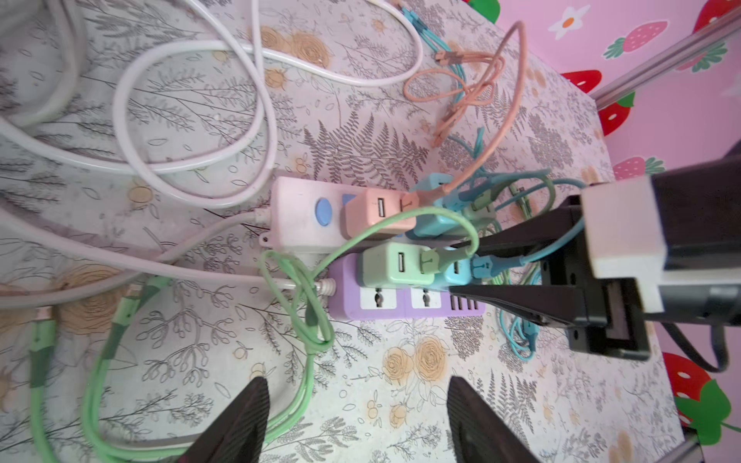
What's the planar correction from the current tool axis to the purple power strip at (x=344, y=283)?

Left 0.9cm, down 2.6cm.

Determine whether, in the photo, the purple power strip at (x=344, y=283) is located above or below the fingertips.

Above.

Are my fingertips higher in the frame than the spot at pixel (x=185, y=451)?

Yes.

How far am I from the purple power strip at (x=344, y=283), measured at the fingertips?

10.6cm.

